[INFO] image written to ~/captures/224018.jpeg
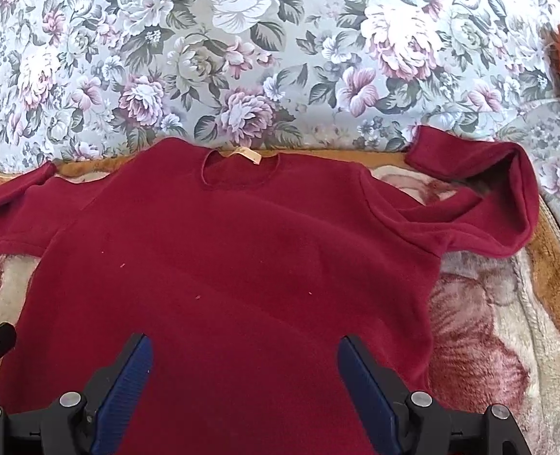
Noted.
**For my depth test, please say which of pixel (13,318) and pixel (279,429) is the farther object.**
pixel (13,318)

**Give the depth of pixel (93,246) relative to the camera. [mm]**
240 millimetres

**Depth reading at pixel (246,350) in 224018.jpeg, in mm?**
169 millimetres

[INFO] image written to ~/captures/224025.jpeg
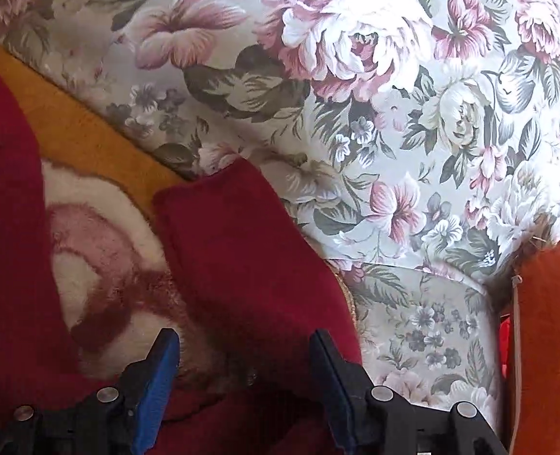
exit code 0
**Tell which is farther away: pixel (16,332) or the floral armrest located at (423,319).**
the floral armrest located at (423,319)

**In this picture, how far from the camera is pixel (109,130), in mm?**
175 millimetres

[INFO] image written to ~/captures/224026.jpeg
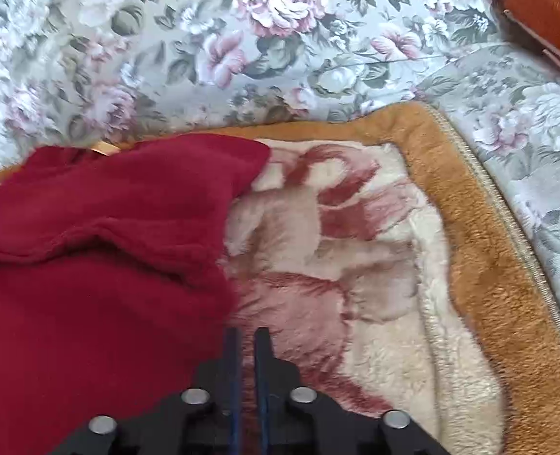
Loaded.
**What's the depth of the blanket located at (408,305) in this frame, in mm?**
164 millimetres

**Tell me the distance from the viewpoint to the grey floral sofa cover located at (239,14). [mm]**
277 millimetres

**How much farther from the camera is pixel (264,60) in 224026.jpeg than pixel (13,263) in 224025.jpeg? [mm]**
213 millimetres

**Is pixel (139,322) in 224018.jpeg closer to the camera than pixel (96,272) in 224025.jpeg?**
no

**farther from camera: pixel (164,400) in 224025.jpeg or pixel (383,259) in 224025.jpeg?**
pixel (383,259) in 224025.jpeg

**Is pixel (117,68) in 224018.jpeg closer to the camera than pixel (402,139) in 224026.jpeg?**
no

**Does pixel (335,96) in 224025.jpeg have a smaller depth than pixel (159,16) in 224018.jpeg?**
yes

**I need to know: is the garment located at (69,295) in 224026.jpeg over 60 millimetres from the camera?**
yes

